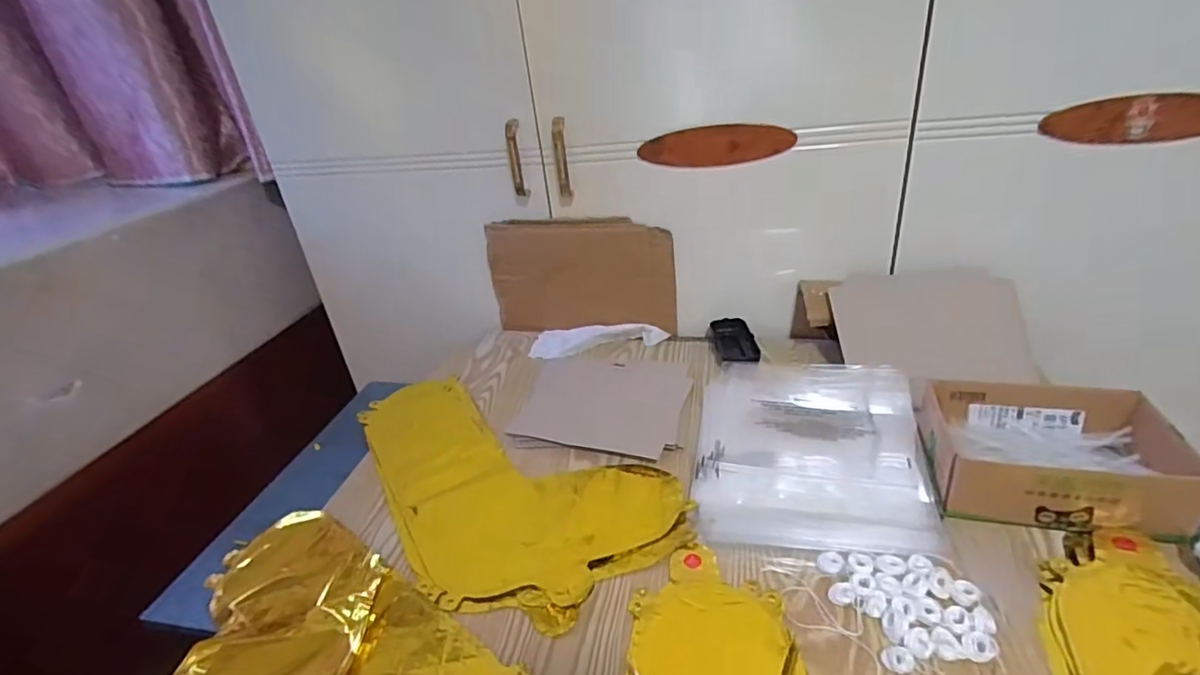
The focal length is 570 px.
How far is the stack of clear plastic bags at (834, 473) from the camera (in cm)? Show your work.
Edge pixels: (693, 499), (932, 500)
Real span ≈ 25.3 cm
Apparent span = √((932 − 693)² + (500 − 499)²) = 239 px
Depth = focal length × real span ÷ apparent span = 570 × 25.3 ÷ 239 = 60.3 cm
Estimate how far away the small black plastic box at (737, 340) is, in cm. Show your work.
Edge pixels: (708, 339), (755, 339)
Real span ≈ 6.5 cm
Apparent span = 755 − 708 = 47 px
Depth = focal length × real span ÷ apparent span = 570 × 6.5 ÷ 47 = 78.8 cm
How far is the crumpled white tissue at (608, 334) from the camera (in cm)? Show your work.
Edge pixels: (529, 350), (668, 333)
Real span ≈ 20.3 cm
Apparent span = √((668 − 529)² + (350 − 333)²) = 140 px
Depth = focal length × real span ÷ apparent span = 570 × 20.3 ÷ 140 = 82.7 cm
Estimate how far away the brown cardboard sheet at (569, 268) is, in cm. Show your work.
Edge pixels: (490, 274), (675, 274)
Real span ≈ 27.1 cm
Apparent span = 675 − 490 = 185 px
Depth = focal length × real span ÷ apparent span = 570 × 27.1 ÷ 185 = 83.5 cm
